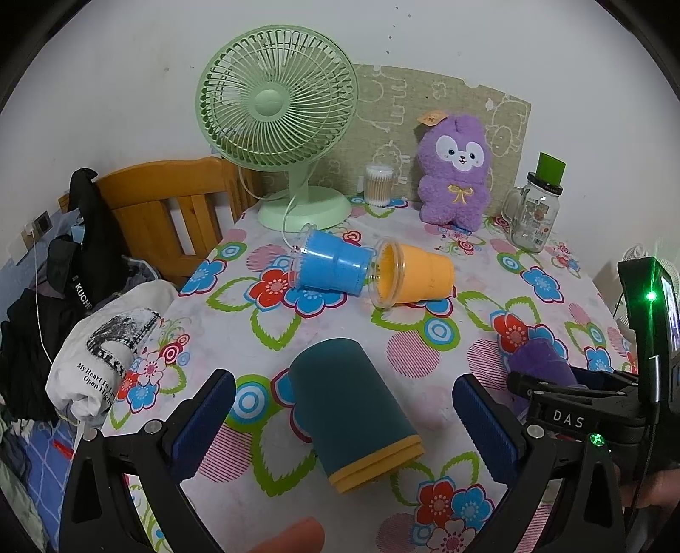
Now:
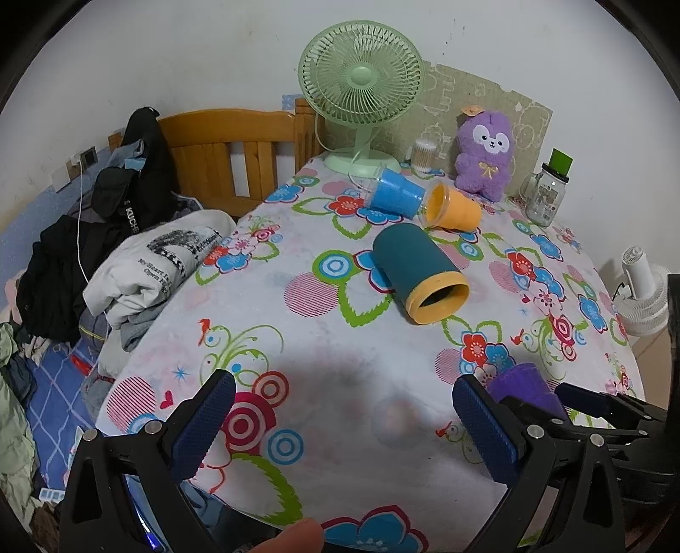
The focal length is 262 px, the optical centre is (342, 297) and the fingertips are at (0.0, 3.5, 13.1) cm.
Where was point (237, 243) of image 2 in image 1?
[146, 366]
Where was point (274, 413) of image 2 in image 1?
out of view
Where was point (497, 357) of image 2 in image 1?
[467, 507]
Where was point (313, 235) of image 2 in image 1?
[224, 351]
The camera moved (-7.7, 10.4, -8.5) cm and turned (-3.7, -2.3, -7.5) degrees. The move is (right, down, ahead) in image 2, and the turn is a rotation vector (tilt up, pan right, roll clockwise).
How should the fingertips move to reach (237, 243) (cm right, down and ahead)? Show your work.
In image 1: (146, 366)
Lens distortion: too large to triangulate
Depth ≈ 31.8 cm
Right of the camera ≈ -13.6 cm
Down from the camera ≈ -7.1 cm
From the fingertips = (right, down, depth) - fingertips = (-13.6, -7.1, 31.8) - (0.0, 3.5, 13.1) = (-13.6, -10.6, 18.7) cm
Would the fingertips close on that exact spot? no
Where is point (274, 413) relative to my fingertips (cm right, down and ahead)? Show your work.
In image 1: out of view, so can't triangulate
Depth ≈ 18.2 cm
Right of the camera ≈ -5.2 cm
Down from the camera ≈ 8.9 cm
From the fingertips = (right, down, depth) - fingertips = (-5.2, 8.9, 18.2) - (0.0, 3.5, 13.1) = (-5.2, 5.4, 5.1) cm
Would the fingertips close on that exact spot? no
